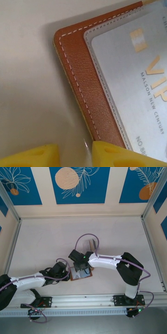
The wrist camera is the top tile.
Find: distance between gripper tips and the small brown leather card holder near (82,86). [cm] Format: JSON

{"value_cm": 3.3}

